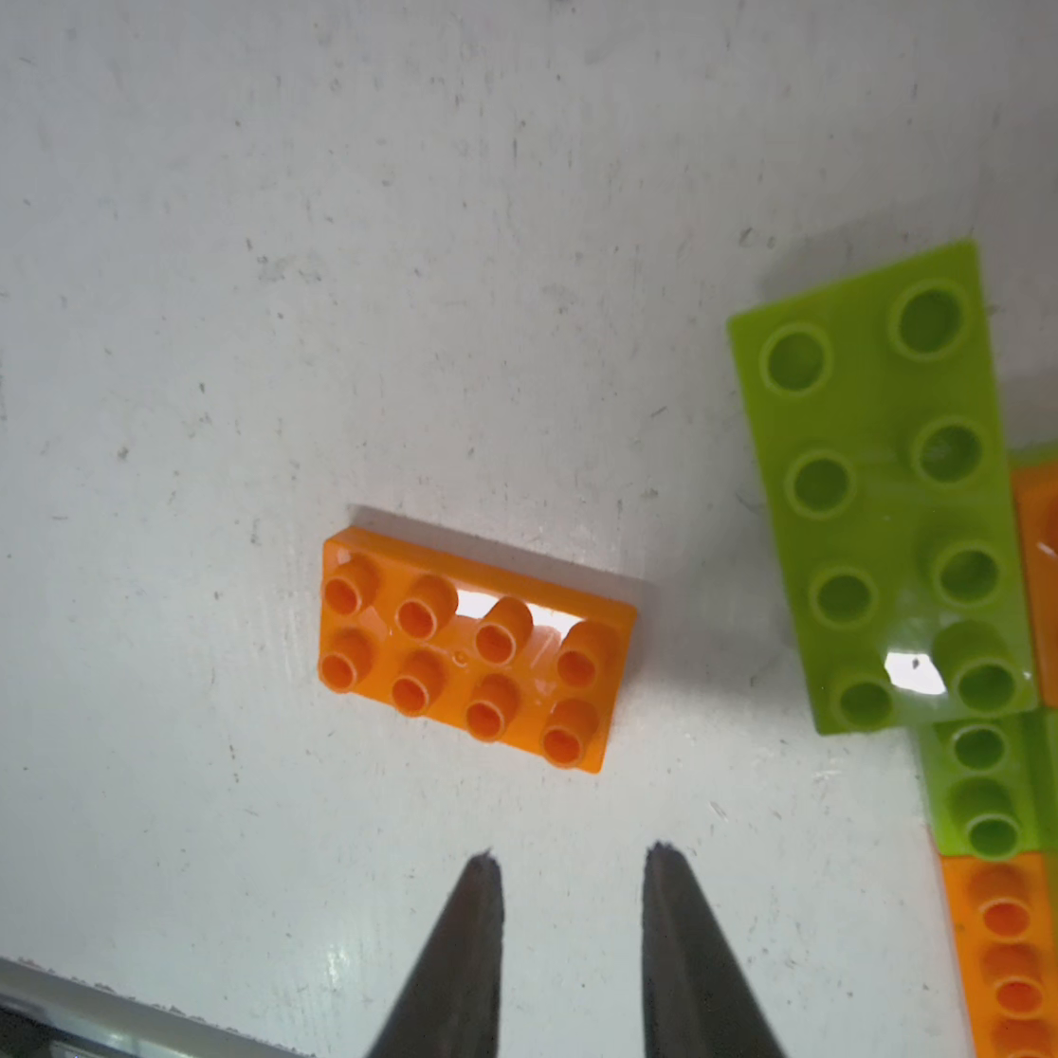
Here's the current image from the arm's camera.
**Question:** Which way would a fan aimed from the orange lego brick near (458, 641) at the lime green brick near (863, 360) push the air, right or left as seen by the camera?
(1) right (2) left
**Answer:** 1

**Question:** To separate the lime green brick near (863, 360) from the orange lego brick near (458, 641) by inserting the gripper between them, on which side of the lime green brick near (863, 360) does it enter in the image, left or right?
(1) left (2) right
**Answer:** 1

